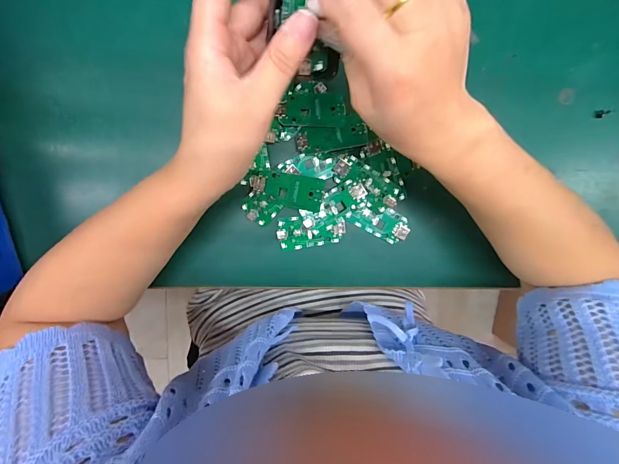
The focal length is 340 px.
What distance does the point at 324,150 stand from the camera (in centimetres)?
30.8

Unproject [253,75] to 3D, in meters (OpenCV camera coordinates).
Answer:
(-0.030, -0.085, 0.183)

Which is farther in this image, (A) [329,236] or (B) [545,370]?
(A) [329,236]

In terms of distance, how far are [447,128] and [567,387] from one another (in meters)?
0.182

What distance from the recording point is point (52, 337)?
22.9cm

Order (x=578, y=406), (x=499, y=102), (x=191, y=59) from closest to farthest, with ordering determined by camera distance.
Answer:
(x=191, y=59)
(x=578, y=406)
(x=499, y=102)

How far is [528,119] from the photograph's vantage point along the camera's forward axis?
1.105ft

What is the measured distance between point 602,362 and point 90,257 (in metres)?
0.337

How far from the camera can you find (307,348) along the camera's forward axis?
11.14 inches

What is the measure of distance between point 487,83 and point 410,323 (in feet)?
0.811

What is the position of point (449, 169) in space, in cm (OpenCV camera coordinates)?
(9.2, -4.1, 22.2)

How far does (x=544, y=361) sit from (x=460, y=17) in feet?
0.765

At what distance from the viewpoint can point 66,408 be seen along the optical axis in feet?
0.636

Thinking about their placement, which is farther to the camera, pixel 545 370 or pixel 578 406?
pixel 545 370

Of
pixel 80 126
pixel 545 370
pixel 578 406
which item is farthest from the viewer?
pixel 80 126

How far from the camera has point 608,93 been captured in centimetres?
32.9

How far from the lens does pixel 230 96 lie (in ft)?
0.596

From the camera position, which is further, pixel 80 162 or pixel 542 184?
pixel 80 162

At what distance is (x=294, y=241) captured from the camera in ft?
1.067

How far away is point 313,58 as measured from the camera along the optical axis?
8.16 inches

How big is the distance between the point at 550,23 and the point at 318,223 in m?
0.287

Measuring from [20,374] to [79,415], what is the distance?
0.056 metres

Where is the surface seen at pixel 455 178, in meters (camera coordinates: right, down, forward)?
(0.098, -0.036, 0.228)
